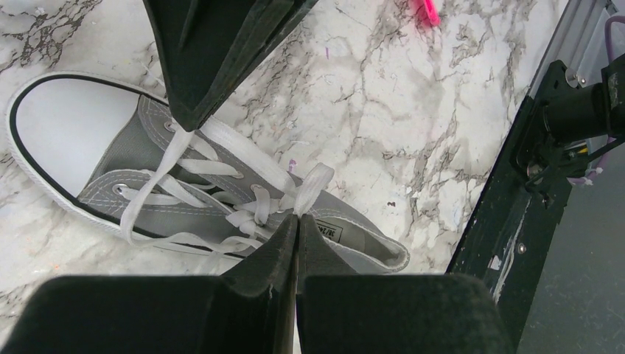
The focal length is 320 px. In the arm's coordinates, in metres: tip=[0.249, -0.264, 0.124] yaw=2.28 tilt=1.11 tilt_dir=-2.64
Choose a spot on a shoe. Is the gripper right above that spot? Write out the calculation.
Shoe: pixel (185, 191)
Where the gripper would land: (249, 230)
Offset right in the image ≈ -0.050 m
Offset up in the image ≈ 0.019 m
Image right, in the arm's axes = (cos(yaw), sin(yaw)) = (cos(2.28), sin(2.28)) = (-0.651, 0.759)
Image up, in the arm's axes = (-sin(yaw), cos(yaw)) = (-0.759, -0.651)
Move = offset right × image right + offset up × image up = -0.050 × (-0.651, 0.759) + 0.019 × (-0.759, -0.651) = (0.018, -0.050) m
Target = tip + move = (0.249, -0.264) + (0.018, -0.050) = (0.267, -0.314) m
Length of the move = √(0.018² + (-0.050)²) = 0.053 m
Lined up (within 0.02 m)? 0.053 ≥ 0.02, so no
